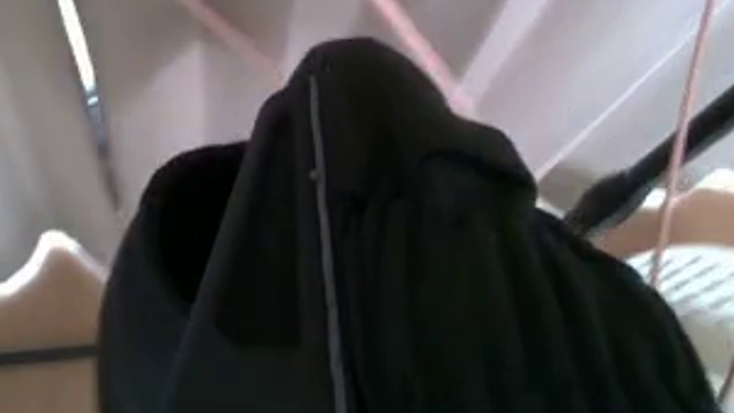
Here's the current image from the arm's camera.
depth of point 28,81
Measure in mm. It's roughly 801 mm from the lens.
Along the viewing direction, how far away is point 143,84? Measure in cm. I'd say 82.7 cm.
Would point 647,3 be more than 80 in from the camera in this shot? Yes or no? no
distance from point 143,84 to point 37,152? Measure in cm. The distance is about 23.2 cm.
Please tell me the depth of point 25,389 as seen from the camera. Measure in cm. 123.9 cm.
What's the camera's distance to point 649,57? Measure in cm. 100.1 cm, roughly.
